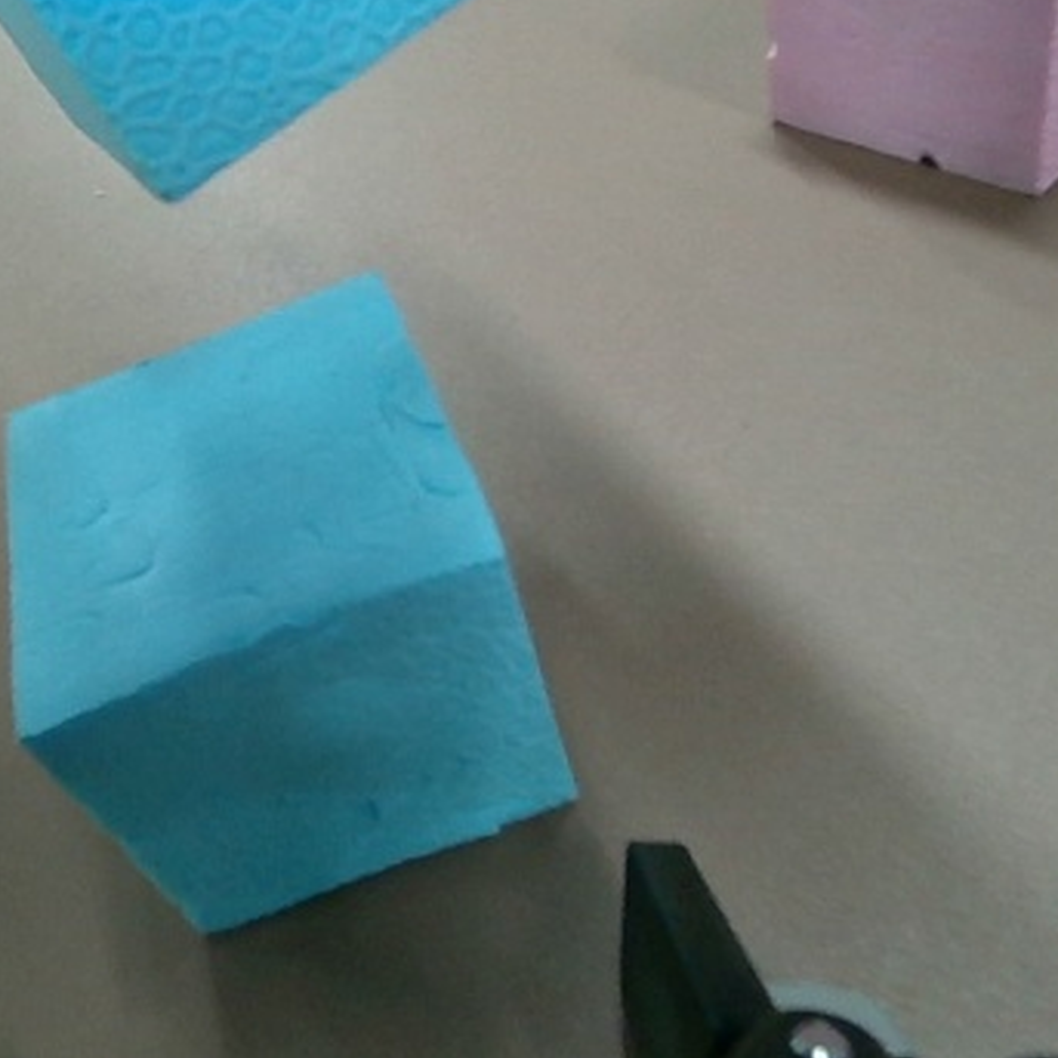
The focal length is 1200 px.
(1) The blue block at column 279, row 673 — depth in inches? No need to be exact.
Solution: 6 inches
(2) Before I pick it up, is the blue block at column 279, row 673 wider than 1.2 inches? (Y/N)
Solution: Y
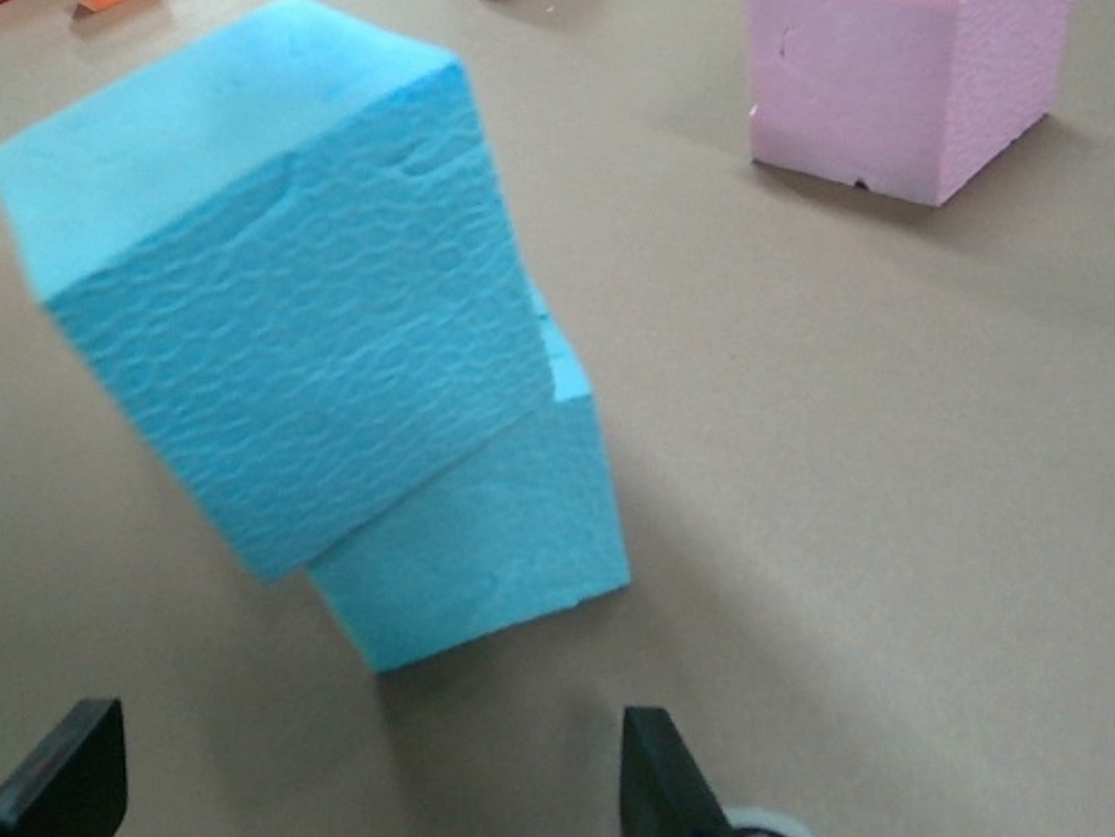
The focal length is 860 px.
(3) The blue block at column 263, row 227 — depth in inches? No need to be exact.
Solution: 4 inches
